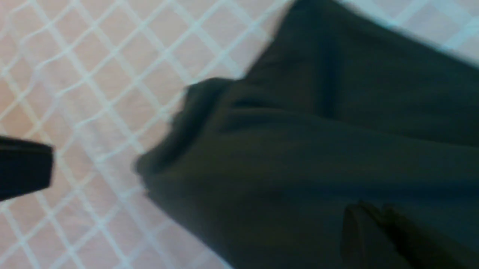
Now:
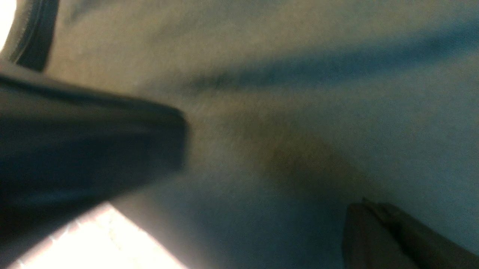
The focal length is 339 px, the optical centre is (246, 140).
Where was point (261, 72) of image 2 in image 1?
[378, 187]
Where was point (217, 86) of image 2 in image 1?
[342, 191]
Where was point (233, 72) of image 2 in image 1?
[356, 183]
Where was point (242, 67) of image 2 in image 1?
[363, 181]
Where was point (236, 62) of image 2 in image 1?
[358, 177]
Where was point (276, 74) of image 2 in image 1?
[389, 189]
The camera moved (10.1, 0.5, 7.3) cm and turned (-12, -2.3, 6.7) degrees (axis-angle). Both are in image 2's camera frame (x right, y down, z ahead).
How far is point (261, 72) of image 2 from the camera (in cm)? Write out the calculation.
Same point in image 1: (378, 187)
Lens distortion: small
Corrected for the turn = (378, 187) rotated by (12, 2.3, -6.7) degrees = (394, 99)
Shift in x = 394 - 261 = 133 px
Pixels from centre = 394 - 246 = 148 px
Depth = (focal length * move right - pixels from centre * move ahead) / shift = (339 * 10.1 - 148 * 7.3) / 133 = (3423.9 - 1080.4) / 133 = 2343.5 / 133 = 17.6 cm
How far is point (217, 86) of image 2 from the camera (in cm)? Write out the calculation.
Same point in image 1: (342, 191)
Lens distortion: small
Corrected for the turn = (342, 191) rotated by (12, 2.3, -6.7) degrees = (357, 108)
Shift in x = 357 - 217 = 140 px
Pixels from centre = 357 - 246 = 111 px
Depth = (focal length * move right - pixels from centre * move ahead) / shift = (339 * 10.1 - 111 * 7.3) / 140 = (3423.9 - 810.3) / 140 = 2613.6 / 140 = 18.7 cm
